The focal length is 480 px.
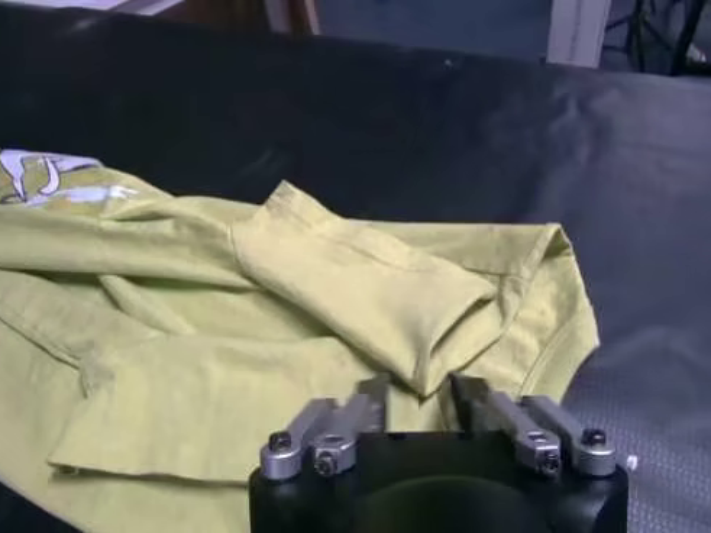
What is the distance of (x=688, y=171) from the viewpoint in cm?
32.5

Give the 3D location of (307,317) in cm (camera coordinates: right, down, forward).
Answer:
(-2.7, 3.0, 27.8)

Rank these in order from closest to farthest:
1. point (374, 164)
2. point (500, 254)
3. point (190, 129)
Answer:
point (500, 254) < point (374, 164) < point (190, 129)

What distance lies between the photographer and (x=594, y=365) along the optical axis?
0.236 meters

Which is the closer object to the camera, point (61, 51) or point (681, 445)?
point (681, 445)

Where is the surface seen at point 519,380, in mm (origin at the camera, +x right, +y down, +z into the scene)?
(88, 61, 249)

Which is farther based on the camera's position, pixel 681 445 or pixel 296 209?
pixel 296 209

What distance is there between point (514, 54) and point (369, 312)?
236.6cm

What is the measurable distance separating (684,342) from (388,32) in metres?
2.717

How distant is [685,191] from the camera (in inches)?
12.28

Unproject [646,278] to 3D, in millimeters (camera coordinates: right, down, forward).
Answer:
(172, 7, 268)

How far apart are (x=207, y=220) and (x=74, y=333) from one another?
100mm

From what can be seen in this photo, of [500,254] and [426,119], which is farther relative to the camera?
[426,119]

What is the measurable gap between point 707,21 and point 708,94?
2.626 metres

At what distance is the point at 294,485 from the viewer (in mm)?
145

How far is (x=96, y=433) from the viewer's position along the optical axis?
0.233 meters

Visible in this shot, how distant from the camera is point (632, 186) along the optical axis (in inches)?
12.77

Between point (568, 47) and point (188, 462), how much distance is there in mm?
1098

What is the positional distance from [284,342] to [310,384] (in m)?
0.027

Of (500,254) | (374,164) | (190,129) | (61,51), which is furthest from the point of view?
(61,51)

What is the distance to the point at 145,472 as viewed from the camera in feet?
0.732

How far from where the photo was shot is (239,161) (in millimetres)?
414

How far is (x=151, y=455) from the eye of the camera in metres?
0.228
